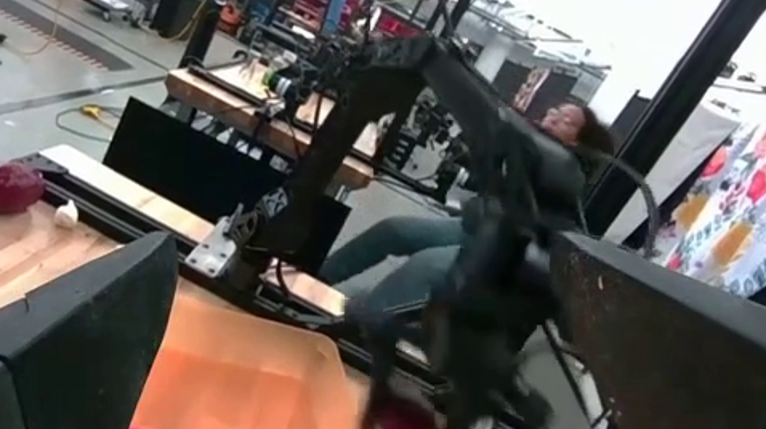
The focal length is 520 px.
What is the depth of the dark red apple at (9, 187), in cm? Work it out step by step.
True size ≈ 6.8 cm
Edge pixels: (9, 162), (9, 213)
Size in the image = 213 - 162 = 51 px
Depth = focal length × true size / size in the image = 520 × 6.8 / 51 = 69.3 cm
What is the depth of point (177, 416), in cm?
53.1
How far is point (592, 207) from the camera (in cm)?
65.0
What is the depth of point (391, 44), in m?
0.58
